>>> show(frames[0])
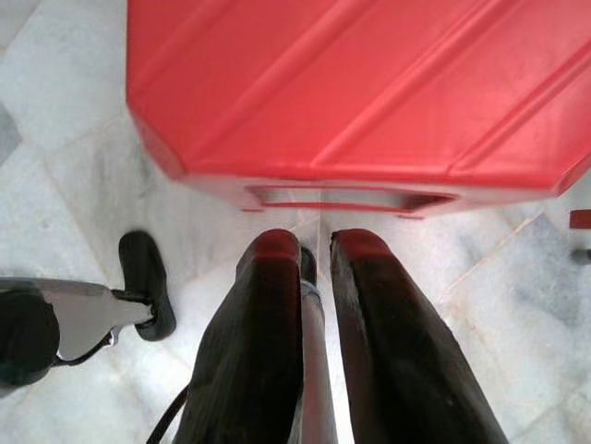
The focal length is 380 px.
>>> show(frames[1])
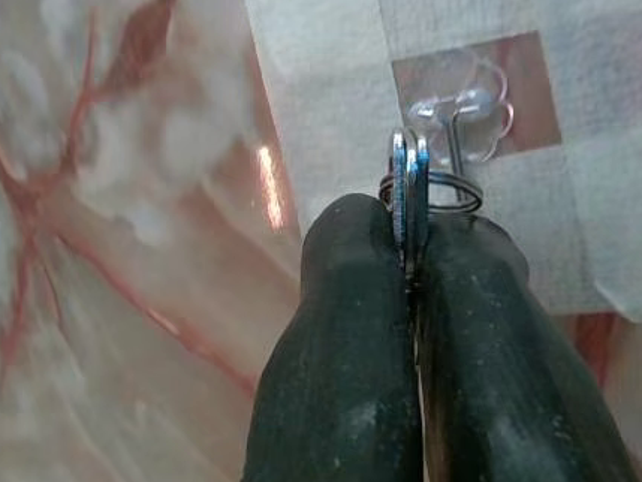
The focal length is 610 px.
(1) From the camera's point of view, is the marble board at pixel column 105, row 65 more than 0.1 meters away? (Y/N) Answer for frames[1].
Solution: Y
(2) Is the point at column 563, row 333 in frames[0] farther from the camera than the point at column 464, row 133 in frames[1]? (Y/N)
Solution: Y
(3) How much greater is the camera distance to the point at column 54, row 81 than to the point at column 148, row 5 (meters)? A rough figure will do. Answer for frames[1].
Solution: 0.03 meters
